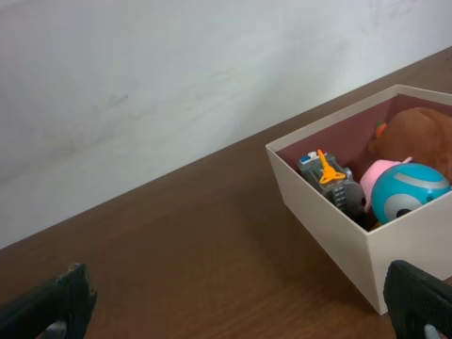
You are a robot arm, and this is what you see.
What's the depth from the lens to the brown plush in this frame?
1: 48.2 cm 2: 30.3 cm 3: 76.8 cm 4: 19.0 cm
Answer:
2
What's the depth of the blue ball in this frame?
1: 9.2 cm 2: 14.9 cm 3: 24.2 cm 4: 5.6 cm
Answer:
3
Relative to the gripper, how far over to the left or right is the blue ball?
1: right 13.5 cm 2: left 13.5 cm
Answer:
1
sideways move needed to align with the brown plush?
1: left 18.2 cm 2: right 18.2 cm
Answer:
2
